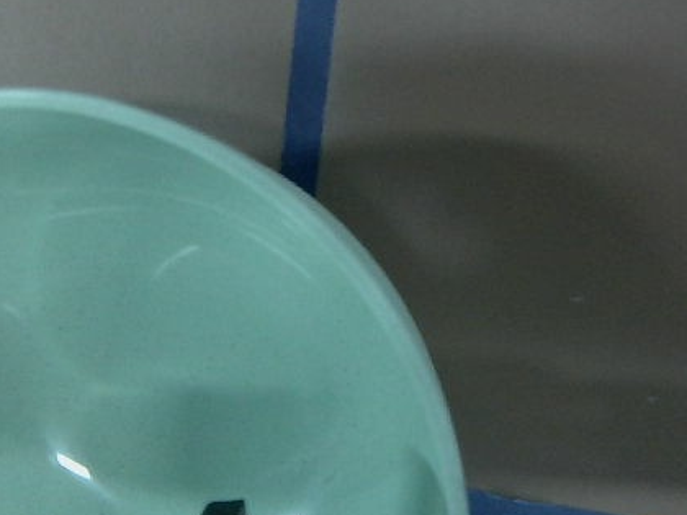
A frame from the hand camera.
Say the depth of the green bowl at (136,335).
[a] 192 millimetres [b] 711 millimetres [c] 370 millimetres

a

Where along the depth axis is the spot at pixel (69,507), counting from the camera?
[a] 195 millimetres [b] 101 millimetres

a

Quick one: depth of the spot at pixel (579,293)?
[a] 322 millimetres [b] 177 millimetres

b

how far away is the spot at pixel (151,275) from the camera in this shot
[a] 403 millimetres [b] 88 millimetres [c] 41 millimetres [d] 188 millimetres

d

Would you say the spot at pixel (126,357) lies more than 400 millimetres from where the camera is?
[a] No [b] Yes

a

